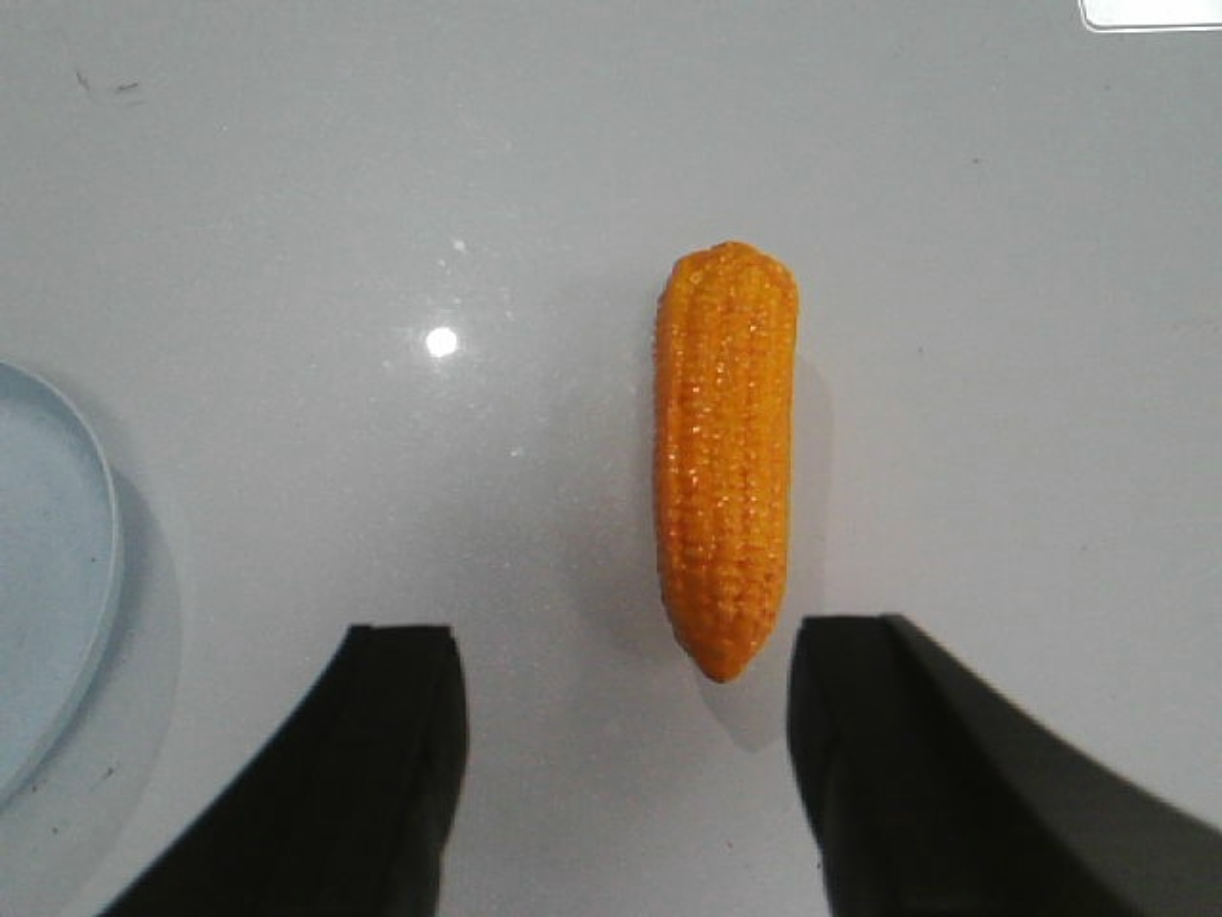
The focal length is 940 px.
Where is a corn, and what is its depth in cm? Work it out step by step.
Location: (728, 306)
Edges: (711, 676), (730, 243)
Size in the image = sqrt((730 - 711)^2 + (676 - 243)^2) = 433 px
Actual size ≈ 13.2 cm
Distance = focal length * actual size / size in the image = 940 * 13.2 / 433 = 28.7 cm
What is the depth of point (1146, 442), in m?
0.305
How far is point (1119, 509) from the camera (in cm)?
29.7
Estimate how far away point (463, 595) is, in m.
0.302
